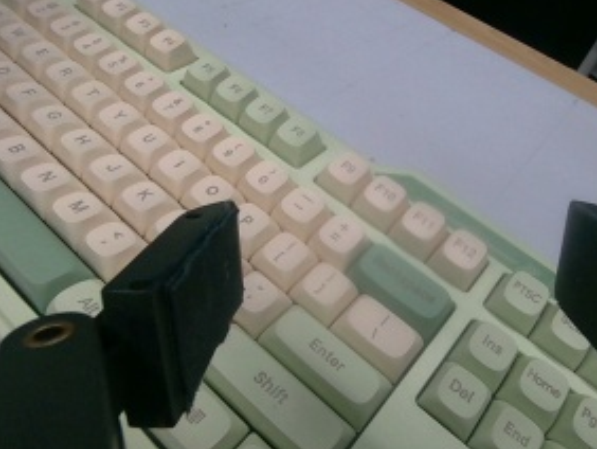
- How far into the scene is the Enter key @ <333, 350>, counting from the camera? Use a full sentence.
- Seen from the camera, the Enter key @ <333, 350> lies at a depth of 5.6in.
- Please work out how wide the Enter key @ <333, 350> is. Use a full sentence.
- The real width of the Enter key @ <333, 350> is roughly 0.6in.
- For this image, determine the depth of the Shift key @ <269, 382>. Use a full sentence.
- The photo places the Shift key @ <269, 382> at a depth of 5.2in.
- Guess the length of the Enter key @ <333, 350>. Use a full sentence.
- Physically, the Enter key @ <333, 350> is about 1.6in in length.
